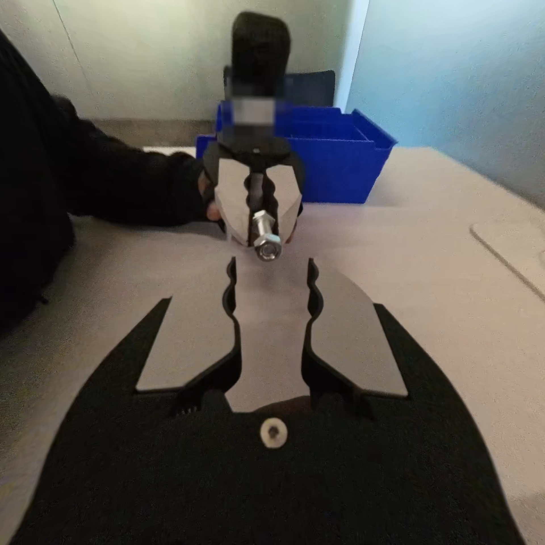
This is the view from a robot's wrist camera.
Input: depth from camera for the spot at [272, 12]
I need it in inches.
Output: 36.8 in.
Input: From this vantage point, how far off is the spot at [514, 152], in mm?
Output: 456 mm.
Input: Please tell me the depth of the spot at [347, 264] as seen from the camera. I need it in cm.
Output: 29.3 cm.
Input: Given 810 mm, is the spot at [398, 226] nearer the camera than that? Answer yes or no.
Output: Yes.
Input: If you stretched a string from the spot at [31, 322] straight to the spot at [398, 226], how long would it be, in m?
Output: 0.465 m.
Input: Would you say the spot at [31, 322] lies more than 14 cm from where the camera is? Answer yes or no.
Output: Yes.
